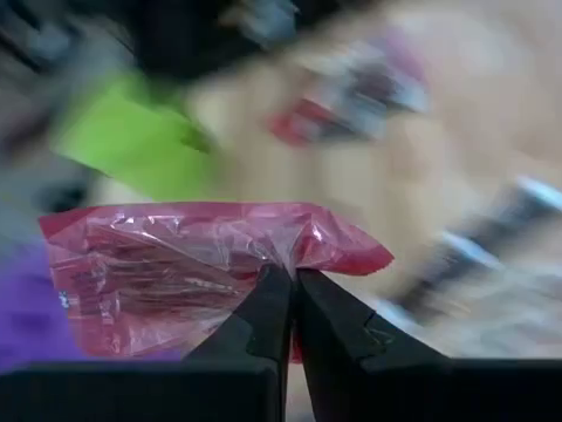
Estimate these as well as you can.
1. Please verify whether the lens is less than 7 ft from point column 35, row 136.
no
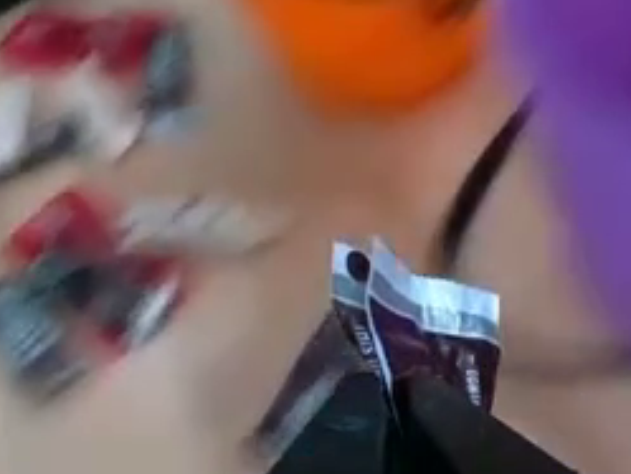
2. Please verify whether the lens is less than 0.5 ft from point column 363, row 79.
no
